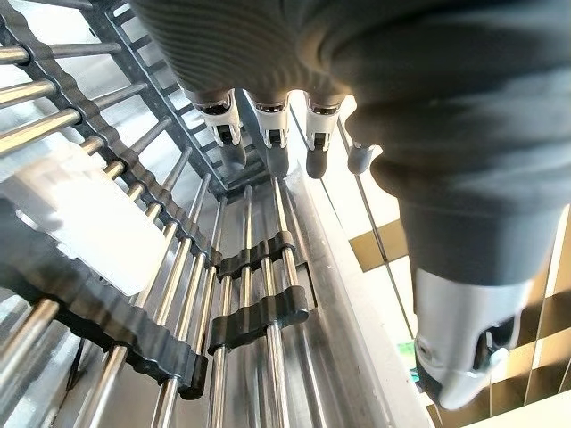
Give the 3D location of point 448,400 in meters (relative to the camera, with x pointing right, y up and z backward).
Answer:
(0.049, -0.053, -0.089)

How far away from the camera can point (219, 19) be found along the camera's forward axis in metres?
0.067

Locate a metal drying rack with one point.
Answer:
[248, 289]

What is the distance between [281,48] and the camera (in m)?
0.072

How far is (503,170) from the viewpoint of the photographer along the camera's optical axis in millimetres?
51

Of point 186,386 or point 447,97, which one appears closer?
point 447,97

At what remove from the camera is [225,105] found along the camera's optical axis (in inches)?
5.06

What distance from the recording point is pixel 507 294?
0.065 m

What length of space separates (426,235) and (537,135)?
2.7 cm

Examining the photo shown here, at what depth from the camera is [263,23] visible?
0.065m

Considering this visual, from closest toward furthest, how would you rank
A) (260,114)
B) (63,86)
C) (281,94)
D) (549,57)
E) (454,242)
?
(549,57), (454,242), (281,94), (260,114), (63,86)

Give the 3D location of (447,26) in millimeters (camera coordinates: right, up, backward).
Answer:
(24, 32, -44)

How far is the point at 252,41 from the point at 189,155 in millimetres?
375

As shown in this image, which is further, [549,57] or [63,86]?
[63,86]

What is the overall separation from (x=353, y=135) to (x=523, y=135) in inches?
1.36

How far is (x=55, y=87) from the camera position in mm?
205

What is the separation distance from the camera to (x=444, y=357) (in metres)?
0.082
